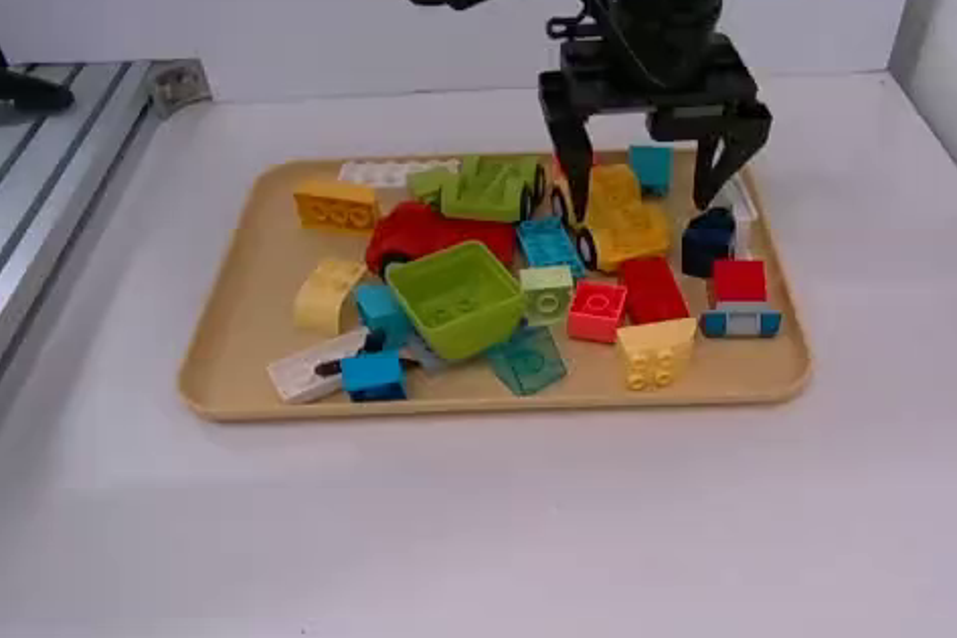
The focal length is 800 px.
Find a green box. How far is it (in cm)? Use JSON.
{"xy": [458, 292], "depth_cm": 49.4}
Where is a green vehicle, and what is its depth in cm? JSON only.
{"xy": [492, 189], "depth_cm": 55.0}
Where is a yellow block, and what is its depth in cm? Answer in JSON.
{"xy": [654, 351], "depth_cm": 45.6}
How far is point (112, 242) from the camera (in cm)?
57.3
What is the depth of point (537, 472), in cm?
43.6
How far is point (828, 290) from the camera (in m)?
0.538
